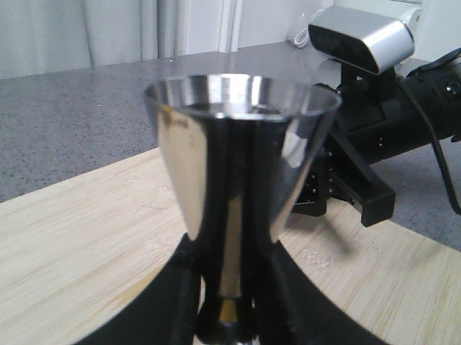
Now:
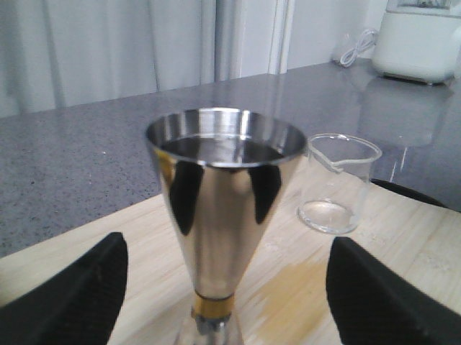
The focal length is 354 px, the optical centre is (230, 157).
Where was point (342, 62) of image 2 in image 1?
[296, 42]
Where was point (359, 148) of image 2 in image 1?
hidden
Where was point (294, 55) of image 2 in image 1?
[247, 33]
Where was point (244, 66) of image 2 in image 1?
[191, 43]
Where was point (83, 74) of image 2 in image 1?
[2, 47]
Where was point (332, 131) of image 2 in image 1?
hidden
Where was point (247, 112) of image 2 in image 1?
moved
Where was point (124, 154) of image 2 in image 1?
[31, 137]
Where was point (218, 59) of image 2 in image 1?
[162, 35]
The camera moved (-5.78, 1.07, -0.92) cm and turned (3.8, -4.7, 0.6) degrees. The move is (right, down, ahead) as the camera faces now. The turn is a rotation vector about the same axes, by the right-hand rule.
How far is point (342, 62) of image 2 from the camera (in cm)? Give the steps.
In image 1: (296, 42)
Lens distortion: small
Corrected for the turn = (296, 42) rotated by (-3.8, 4.7, -0.6) degrees = (324, 65)
Shift in x = 324 - 342 = -18 px
Pixels from centre = 324 - 230 = 94 px
Depth = (focal length * move right - pixels from centre * move ahead) / shift = (354 * (-5.78) - 94 * (-0.92)) / (-18) = (-2046.12 - (-86.48)) / (-18) = -1959.64 / (-18) = 108.9 cm
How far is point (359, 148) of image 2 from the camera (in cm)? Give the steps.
In image 1: hidden, so can't triangulate
Depth ≈ 26.5 cm
